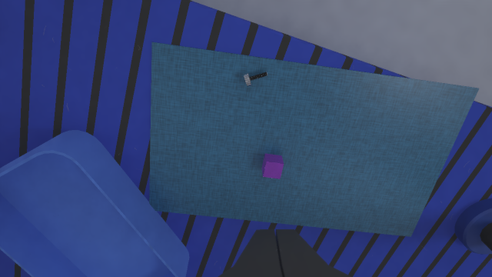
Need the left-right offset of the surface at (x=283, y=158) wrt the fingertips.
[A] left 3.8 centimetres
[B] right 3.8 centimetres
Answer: [B]
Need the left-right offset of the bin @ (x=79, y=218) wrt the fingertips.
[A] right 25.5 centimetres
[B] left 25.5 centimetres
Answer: [B]
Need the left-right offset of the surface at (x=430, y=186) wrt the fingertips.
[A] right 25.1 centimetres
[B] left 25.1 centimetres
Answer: [A]
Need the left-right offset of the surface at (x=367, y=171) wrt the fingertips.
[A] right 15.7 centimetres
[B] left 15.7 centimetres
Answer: [A]
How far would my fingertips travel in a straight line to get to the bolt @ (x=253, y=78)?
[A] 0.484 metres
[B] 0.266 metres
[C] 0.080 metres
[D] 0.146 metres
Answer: [B]
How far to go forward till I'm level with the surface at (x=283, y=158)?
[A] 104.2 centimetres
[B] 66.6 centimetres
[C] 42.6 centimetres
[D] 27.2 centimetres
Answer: [D]
